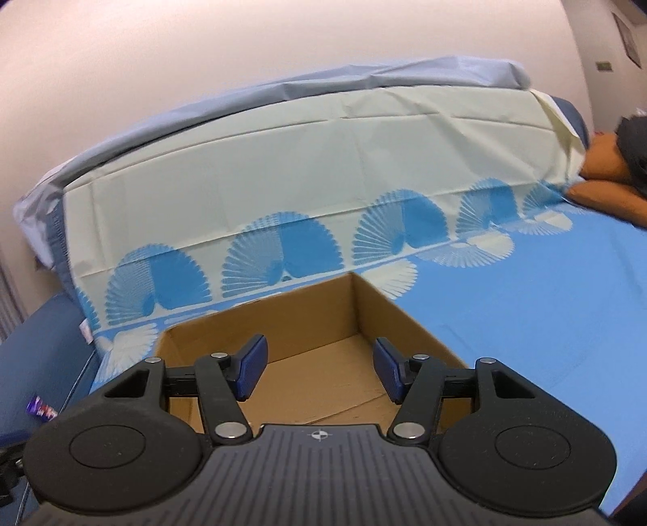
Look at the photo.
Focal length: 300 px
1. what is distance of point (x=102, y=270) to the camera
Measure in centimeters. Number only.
57.5
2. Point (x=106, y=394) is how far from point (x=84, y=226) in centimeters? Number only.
72.3
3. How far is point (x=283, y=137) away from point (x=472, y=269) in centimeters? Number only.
52.0
